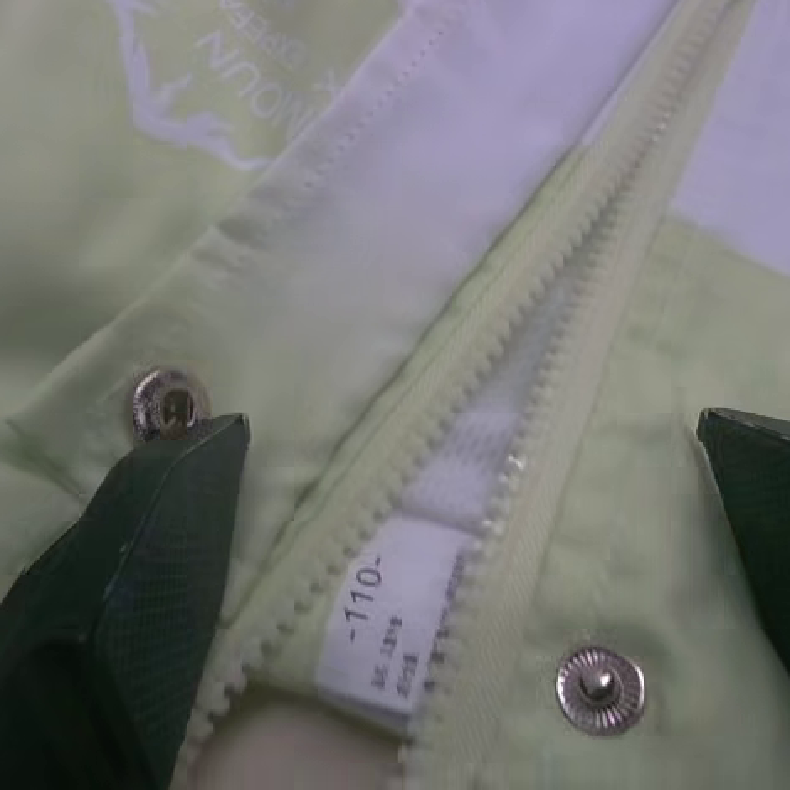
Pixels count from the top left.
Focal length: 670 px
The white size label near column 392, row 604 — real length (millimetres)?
27 millimetres
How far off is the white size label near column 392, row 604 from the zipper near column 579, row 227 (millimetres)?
70 millimetres
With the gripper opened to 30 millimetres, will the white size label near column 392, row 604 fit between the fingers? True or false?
true
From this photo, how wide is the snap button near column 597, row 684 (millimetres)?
11 millimetres
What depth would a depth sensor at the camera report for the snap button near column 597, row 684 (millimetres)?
85 millimetres
